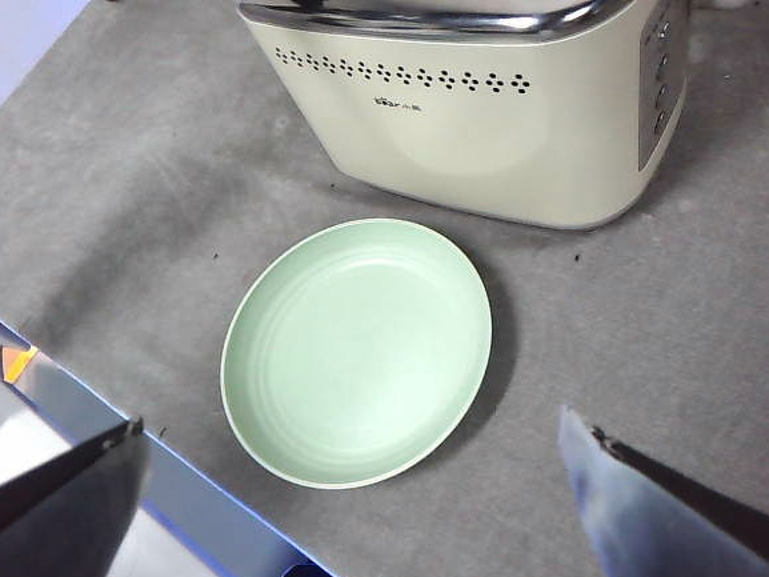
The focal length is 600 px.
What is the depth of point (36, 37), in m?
1.23
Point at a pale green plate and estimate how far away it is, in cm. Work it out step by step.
Location: (357, 345)
Edges: (253, 457), (459, 250)
Size in the image = sqrt((459 - 253)**2 + (457 - 250)**2) = 292 px
Actual size ~ 19.7 cm
Distance = focal length * actual size / size in the image = 600 * 19.7 / 292 = 40.5 cm
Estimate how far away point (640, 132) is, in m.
0.33
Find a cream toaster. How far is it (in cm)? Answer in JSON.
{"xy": [515, 109], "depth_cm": 31.2}
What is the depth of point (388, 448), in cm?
38.5
